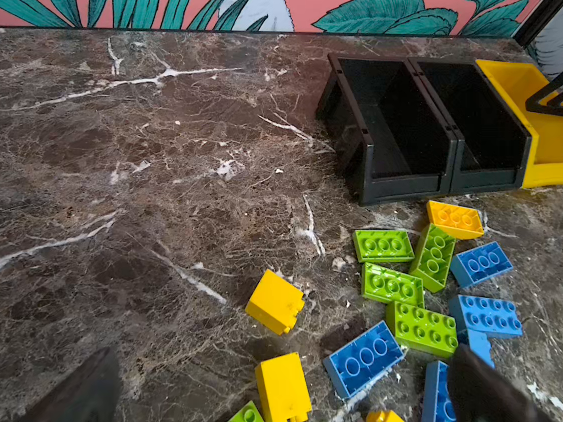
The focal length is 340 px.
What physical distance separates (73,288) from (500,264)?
1.453 feet

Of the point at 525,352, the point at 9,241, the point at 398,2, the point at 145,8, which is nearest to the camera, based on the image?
the point at 9,241

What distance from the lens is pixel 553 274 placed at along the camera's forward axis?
0.43 metres

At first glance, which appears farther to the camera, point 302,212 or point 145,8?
point 145,8

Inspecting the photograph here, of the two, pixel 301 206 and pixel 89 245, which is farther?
pixel 301 206

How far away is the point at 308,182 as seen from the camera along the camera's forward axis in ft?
1.34

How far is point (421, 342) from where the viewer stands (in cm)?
33.0

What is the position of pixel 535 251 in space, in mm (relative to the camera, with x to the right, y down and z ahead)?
(325, 47, 441)

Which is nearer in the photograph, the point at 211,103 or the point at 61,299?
the point at 61,299

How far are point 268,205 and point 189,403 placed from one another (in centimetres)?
18.6

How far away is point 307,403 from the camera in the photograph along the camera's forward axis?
0.27 m

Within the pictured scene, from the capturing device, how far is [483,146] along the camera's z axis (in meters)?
0.48

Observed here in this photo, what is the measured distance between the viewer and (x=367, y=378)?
30.5 cm

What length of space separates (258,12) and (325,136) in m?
0.25

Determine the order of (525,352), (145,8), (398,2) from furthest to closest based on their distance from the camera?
(398,2), (145,8), (525,352)

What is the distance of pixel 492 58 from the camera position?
0.66 meters

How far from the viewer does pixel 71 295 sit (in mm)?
295

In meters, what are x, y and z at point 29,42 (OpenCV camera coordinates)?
(-0.321, -0.201, 0.408)

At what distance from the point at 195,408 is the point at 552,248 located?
46.5cm

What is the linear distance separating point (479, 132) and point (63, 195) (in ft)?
1.75

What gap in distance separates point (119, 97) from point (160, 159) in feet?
0.33

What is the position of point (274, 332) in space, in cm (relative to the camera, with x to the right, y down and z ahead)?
(-0.7, 10.1, 32.0)

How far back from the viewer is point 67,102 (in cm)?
38.1
